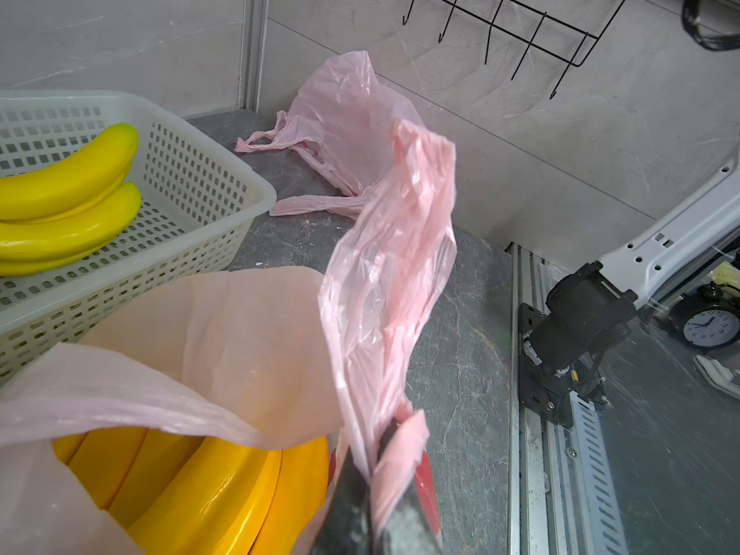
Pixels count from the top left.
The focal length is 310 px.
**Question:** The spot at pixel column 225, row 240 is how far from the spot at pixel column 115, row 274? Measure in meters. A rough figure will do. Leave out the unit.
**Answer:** 0.12

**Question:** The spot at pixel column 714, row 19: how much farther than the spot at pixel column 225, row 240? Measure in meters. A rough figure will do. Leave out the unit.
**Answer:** 0.12

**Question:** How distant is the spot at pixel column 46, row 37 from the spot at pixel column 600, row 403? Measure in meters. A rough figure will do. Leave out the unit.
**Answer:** 0.90

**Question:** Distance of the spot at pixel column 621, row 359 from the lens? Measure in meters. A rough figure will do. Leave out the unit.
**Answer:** 0.54

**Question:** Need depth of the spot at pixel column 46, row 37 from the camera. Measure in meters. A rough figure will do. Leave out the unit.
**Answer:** 0.41

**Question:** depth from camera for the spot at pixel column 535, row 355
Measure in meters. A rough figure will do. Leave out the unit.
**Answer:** 0.45

